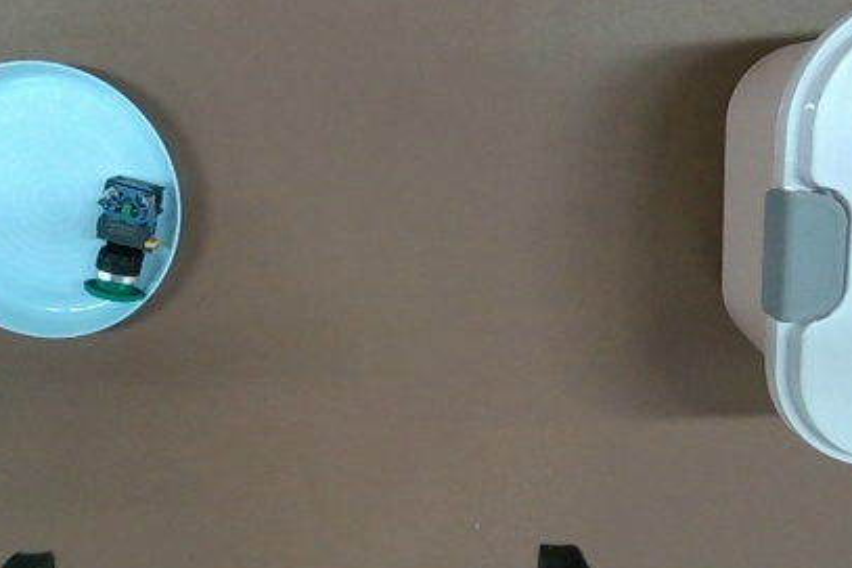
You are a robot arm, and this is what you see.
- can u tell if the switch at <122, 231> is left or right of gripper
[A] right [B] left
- B
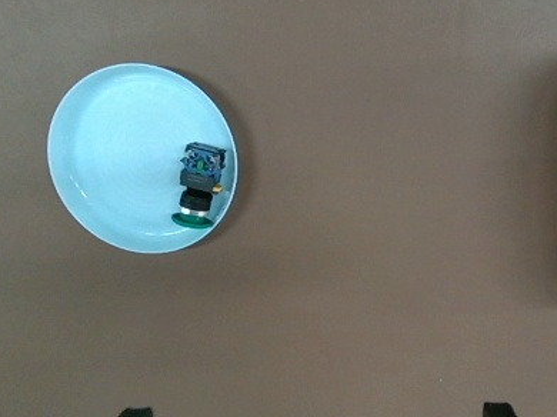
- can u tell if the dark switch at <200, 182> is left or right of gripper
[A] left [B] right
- A
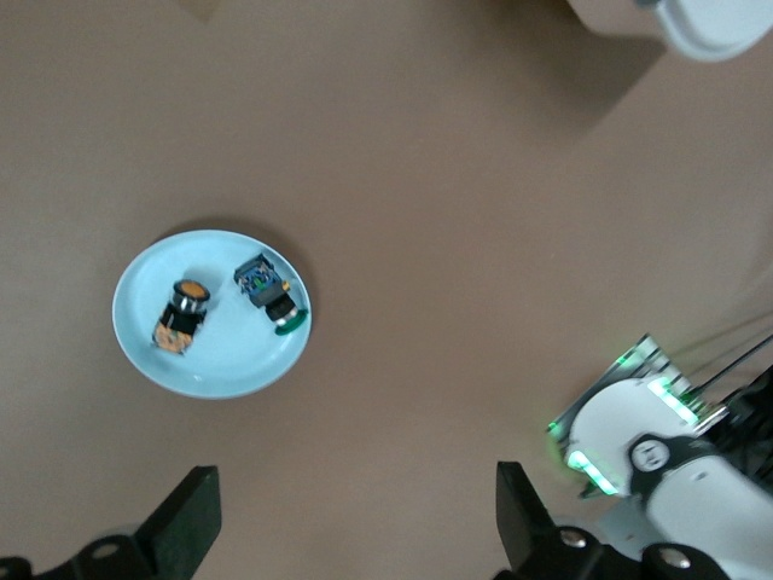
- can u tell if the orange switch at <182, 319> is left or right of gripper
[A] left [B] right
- A
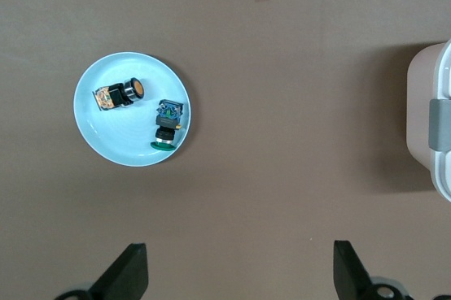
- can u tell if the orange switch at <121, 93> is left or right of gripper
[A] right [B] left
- B
